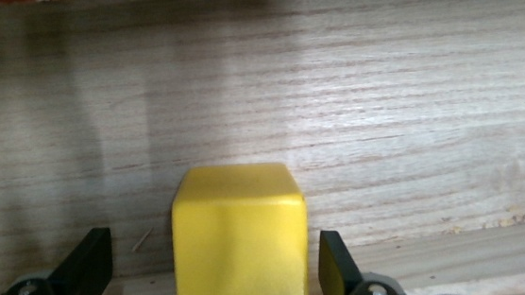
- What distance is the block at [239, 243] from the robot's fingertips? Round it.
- 3 centimeters
